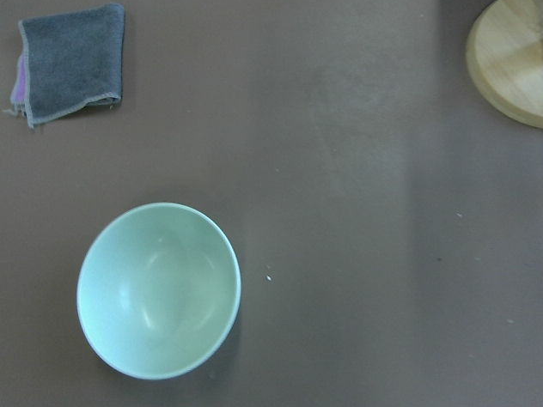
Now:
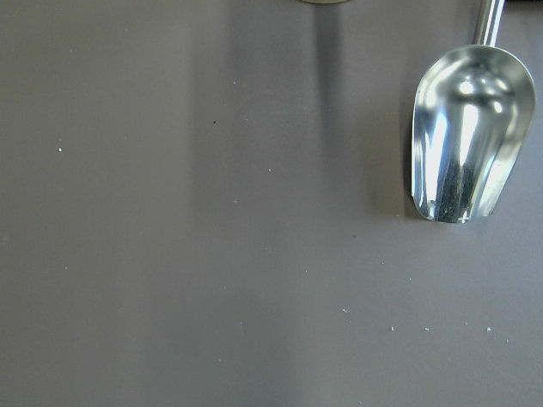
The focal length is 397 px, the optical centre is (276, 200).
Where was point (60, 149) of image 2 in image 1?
[269, 278]
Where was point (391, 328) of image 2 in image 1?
out of view
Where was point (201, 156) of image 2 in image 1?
[426, 297]
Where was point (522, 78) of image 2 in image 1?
out of view
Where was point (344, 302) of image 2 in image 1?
out of view
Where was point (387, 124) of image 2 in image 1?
out of view
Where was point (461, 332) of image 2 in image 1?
out of view
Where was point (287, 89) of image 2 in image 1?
[522, 225]
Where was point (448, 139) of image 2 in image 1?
out of view
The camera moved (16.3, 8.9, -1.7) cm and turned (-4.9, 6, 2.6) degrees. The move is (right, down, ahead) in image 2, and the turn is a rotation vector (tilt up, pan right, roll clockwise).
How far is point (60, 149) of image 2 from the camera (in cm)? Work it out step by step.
Match in image 1: (269, 278)
Lens distortion: small
Corrected for the turn = (269, 278) rotated by (4.9, -6, -2.6) degrees = (230, 245)
Disparity in x = 230 − 60 = 170 px
Pixels from centre = 230 − 276 = -46 px
Depth = (focal length × move right − pixels from centre × move ahead) / disparity = (397 × 16.3 − (-46) × (-1.7)) / 170 = (6471.1 − 78.2) / 170 = 6392.9 / 170 = 37.6 cm
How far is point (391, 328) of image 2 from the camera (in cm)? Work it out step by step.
Match in image 1: out of view, so can't triangulate
Depth by eye ≈ 33.7 cm
